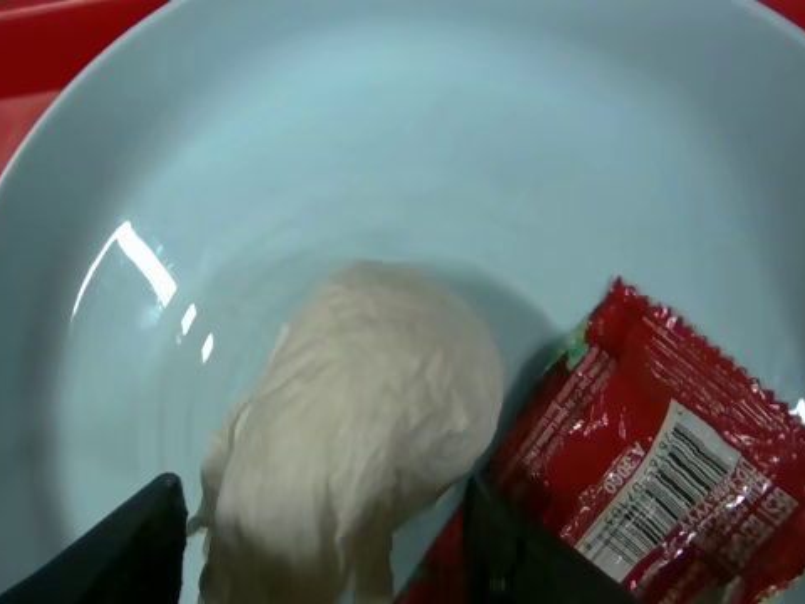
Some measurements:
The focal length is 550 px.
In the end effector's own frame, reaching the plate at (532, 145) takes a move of 3.9 cm right, 5.5 cm up and 3.3 cm forward.
